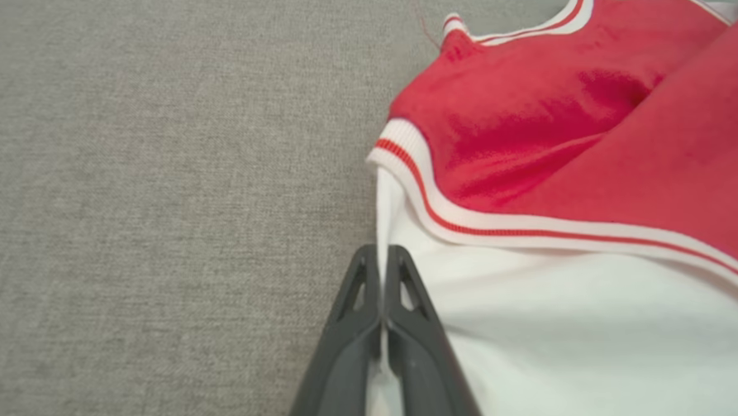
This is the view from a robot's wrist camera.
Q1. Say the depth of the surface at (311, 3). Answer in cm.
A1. 22.7 centimeters

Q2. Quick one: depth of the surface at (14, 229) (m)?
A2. 0.125 meters

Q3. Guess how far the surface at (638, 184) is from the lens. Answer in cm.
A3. 14.2 centimeters

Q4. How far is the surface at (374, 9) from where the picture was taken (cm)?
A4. 22.6 centimeters

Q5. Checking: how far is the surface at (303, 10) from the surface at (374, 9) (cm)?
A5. 3.8 centimeters

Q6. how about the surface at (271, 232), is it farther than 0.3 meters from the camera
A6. no

